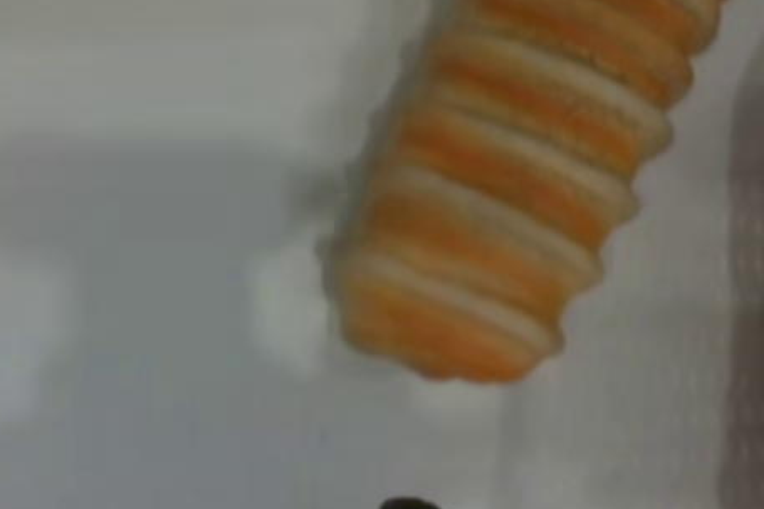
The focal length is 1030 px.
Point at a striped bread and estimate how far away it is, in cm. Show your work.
Location: (501, 177)
Edges: (423, 78), (633, 175)
Apparent span = √((633 − 423)² + (175 − 78)²) = 231 px
Real span ≈ 4.9 cm
Depth = focal length × real span / apparent span = 1030 × 4.9 / 231 = 21.8 cm
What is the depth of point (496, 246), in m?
0.212
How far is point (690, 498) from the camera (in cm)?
25.7
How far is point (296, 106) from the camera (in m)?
0.254
